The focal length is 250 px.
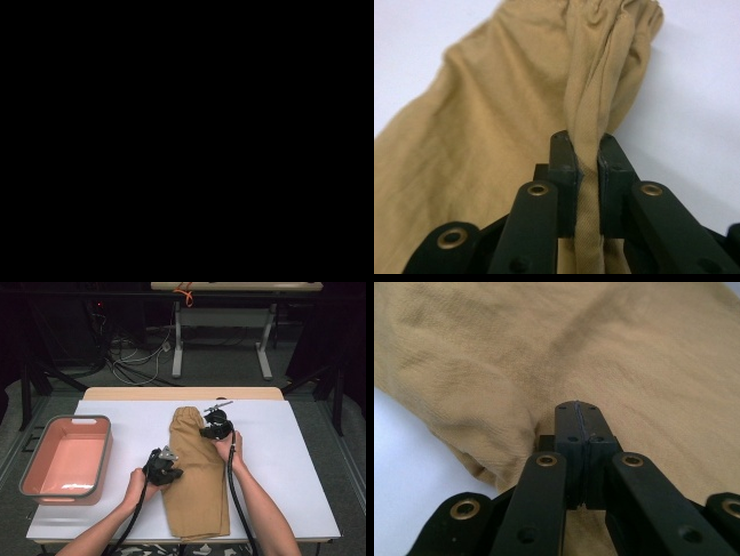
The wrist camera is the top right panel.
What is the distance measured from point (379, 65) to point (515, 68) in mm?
116

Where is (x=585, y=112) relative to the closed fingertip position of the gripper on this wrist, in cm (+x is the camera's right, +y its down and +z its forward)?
(0.1, -1.8, -1.8)

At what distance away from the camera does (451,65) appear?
5.80 inches

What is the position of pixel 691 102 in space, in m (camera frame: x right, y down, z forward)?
(0.073, -0.019, 0.134)

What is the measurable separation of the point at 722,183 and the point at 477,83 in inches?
5.33

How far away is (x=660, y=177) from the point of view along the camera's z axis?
12.0 centimetres

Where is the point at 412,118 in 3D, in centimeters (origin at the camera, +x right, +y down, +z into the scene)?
(-8.1, -1.1, 13.9)

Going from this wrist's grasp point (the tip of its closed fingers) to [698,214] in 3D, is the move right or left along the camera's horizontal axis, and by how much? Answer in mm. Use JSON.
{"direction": "right", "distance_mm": 54}

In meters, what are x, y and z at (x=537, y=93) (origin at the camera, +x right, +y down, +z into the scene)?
(-0.010, -0.023, 0.129)

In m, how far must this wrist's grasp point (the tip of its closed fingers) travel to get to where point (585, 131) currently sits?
0.023

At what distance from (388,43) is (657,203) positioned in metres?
0.219

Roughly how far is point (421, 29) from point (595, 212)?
195mm

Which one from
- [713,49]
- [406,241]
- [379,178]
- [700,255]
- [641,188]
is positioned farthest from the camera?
[713,49]

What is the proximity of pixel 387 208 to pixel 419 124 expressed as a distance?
4.6cm

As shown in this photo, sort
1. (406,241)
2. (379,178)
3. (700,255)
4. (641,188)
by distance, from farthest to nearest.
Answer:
(379,178) → (406,241) → (641,188) → (700,255)

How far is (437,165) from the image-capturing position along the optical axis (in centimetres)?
12.1

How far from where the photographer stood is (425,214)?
10.7 centimetres

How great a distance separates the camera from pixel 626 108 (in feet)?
0.423

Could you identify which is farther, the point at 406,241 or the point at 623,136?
the point at 623,136

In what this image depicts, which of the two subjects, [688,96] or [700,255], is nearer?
[700,255]

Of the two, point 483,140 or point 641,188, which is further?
point 483,140

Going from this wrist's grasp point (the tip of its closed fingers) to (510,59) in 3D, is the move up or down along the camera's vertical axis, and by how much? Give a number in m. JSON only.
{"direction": "up", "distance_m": 0.053}

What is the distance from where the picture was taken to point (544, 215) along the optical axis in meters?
0.061

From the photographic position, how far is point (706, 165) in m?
0.119

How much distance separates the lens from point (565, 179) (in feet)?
0.250

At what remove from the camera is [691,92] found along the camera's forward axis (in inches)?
5.37
